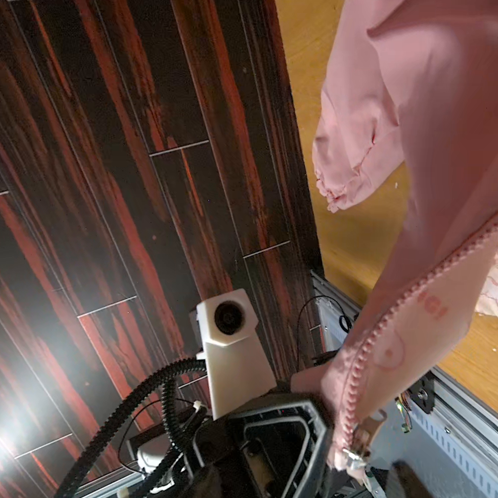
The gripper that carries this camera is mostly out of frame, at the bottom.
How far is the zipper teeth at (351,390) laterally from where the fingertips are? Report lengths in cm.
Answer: 2.3 cm right, more or less.
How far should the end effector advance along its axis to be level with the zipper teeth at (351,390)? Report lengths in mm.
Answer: Approx. 42 mm.
